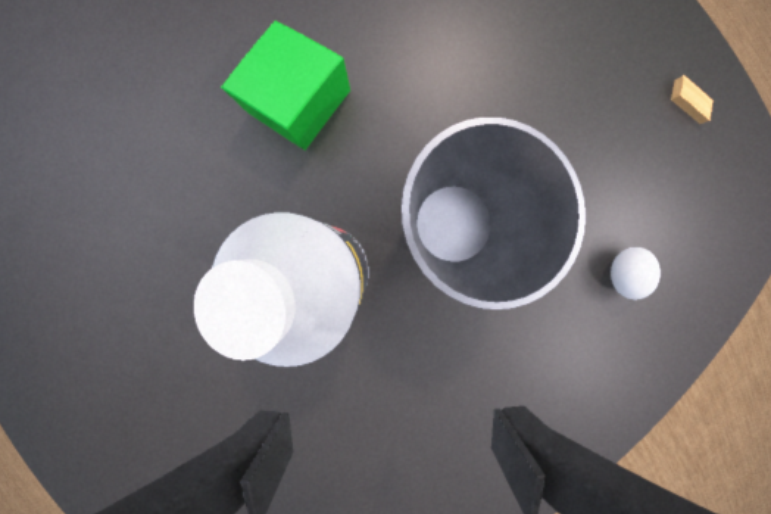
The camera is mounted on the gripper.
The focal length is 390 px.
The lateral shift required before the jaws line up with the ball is 17 centimeters to the right.
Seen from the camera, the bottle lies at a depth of 11 centimeters.
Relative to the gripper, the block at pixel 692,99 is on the right.
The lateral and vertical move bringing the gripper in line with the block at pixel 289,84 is 6 centimeters to the left and 15 centimeters up.
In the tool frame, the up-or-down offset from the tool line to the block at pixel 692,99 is 19 centimeters up.
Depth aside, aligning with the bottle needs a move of 4 centimeters to the left and 4 centimeters up.
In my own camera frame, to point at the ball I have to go up.
